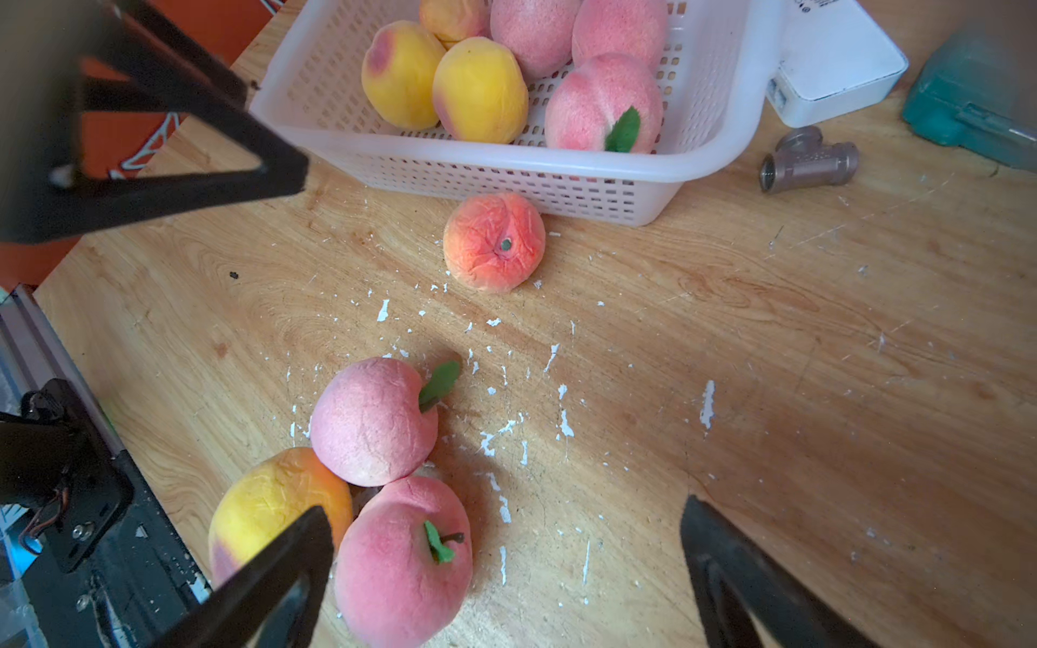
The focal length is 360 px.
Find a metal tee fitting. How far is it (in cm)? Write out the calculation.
Pixel: (807, 159)
Edge pixels: (803, 127), (811, 186)
Span in pixels = sqrt((811 - 803)^2 + (186 - 127)^2) = 60 px
True span ≈ 3.8 cm
Distance = focal length * true span / span in pixels = 360 * 3.8 / 60 = 22.8 cm
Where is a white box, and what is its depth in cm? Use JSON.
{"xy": [830, 61], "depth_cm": 25.9}
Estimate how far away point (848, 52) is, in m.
0.258
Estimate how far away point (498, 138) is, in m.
0.304
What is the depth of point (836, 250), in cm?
23.7
